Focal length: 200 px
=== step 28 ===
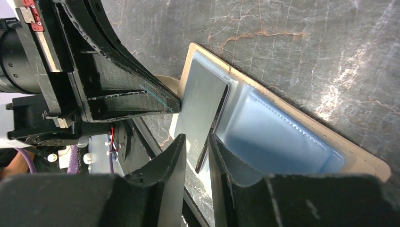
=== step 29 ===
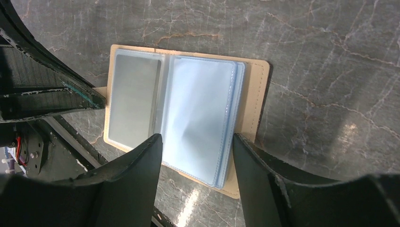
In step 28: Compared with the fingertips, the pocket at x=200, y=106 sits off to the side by 0.2cm to the right.
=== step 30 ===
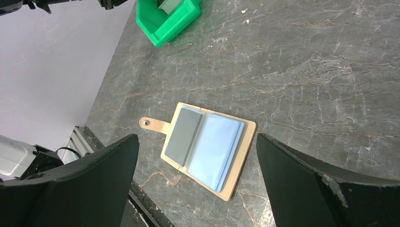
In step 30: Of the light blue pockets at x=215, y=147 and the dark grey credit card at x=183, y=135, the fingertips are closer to the light blue pockets.
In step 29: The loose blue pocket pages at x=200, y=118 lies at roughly 16.1cm from the camera.
